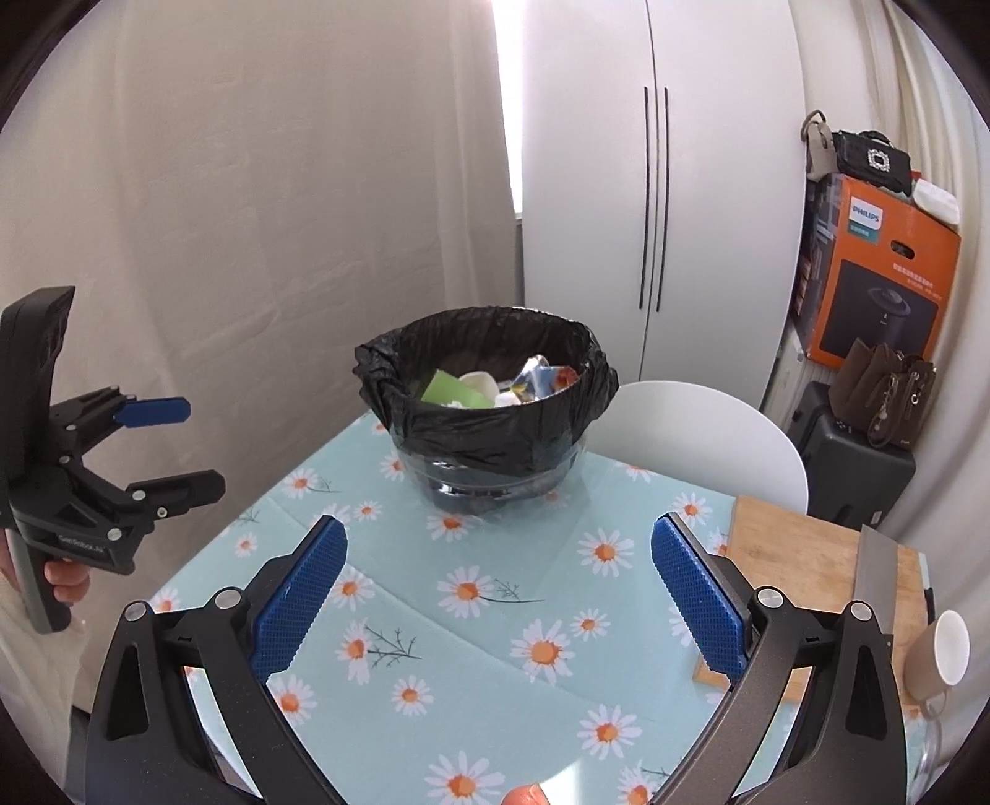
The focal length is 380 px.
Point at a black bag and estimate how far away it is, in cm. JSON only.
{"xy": [520, 439], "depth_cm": 33.1}
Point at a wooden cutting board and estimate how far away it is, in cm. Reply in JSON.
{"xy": [799, 555], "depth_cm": 32.0}
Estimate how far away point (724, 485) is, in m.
0.483
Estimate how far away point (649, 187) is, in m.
0.995
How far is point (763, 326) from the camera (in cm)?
102.2
